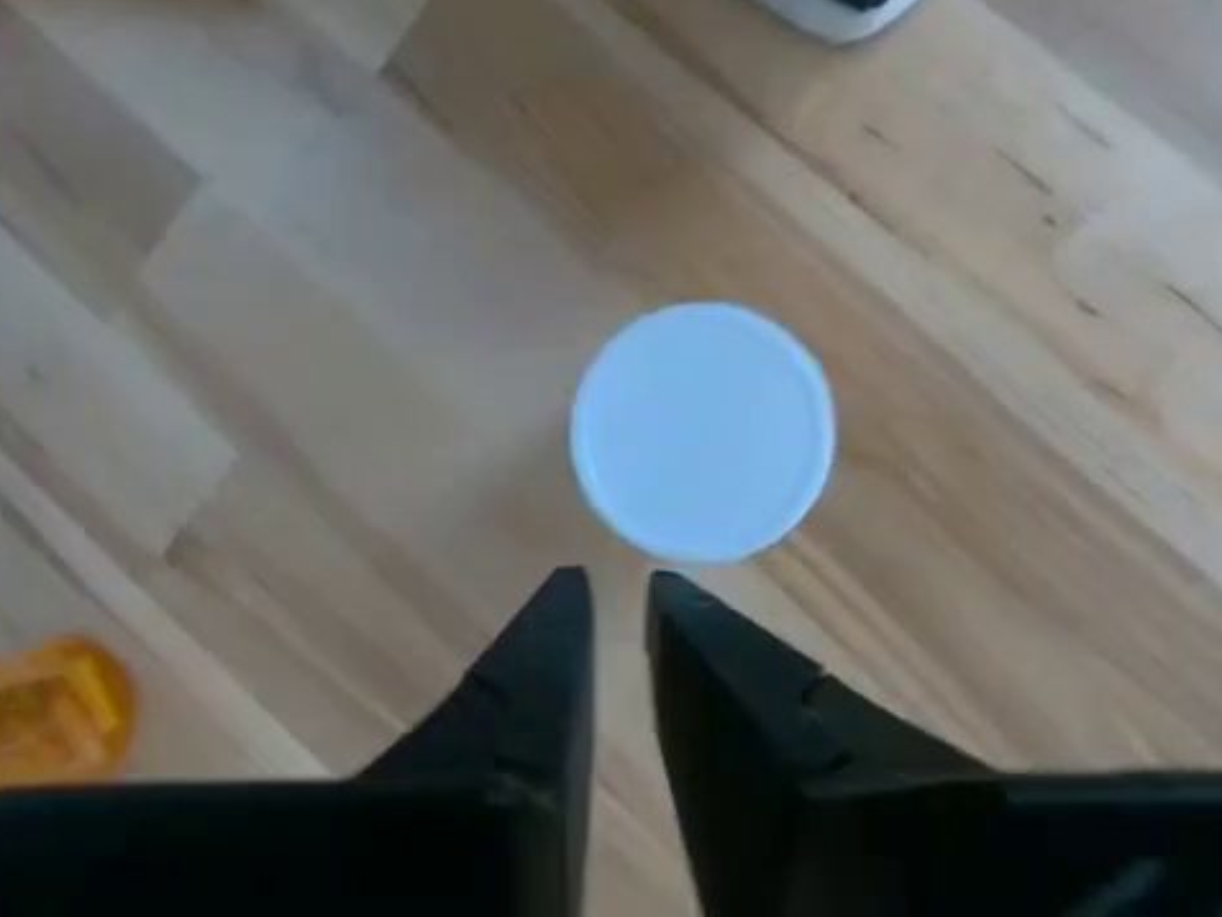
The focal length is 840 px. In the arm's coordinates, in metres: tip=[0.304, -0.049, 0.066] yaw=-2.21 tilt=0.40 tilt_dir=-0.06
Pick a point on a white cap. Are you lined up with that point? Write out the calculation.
White cap: pixel (703, 431)
Going straight down, the gripper lands at: (682, 536)
Offset right in the image: about 0.008 m
Offset up in the image: about 0.022 m
Image right, in the arm's axes = (cos(yaw), sin(yaw)) = (cos(-2.21), sin(-2.21)) = (-0.597, -0.803)
Image up, in the arm's axes = (-sin(yaw), cos(yaw)) = (0.803, -0.597)
Move = offset right * image right + offset up * image up = 0.008 * (-0.597, -0.803) + 0.022 * (0.803, -0.597) = (0.013, -0.020) m
Goal = tip + move = (0.304, -0.049) + (0.013, -0.020) = (0.317, -0.069) m
Distance to move = sqrt(0.013^2 + (-0.020)^2) = 0.024 m
Lined up (within 0.02 m)? 0.024 >= 0.02, so no
